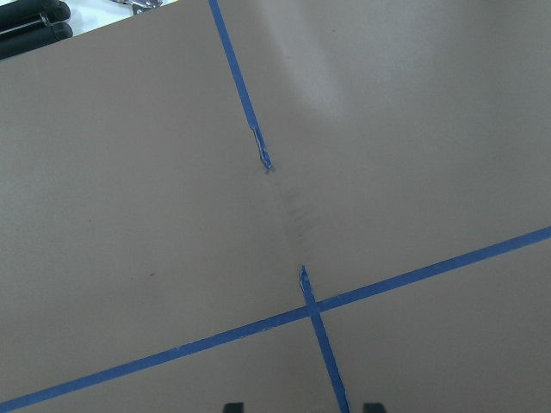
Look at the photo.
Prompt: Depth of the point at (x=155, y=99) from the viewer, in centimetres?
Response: It's roughly 46.3 cm from the lens.

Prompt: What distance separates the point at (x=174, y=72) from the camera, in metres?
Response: I'd estimate 0.470 m.

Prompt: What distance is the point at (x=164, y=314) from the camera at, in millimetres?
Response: 395 mm or so.

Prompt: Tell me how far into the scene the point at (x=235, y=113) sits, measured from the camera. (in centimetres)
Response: Its depth is about 44.6 cm.

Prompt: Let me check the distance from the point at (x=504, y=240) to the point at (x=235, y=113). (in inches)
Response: 11.9 in

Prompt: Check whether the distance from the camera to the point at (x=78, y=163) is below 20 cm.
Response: No.

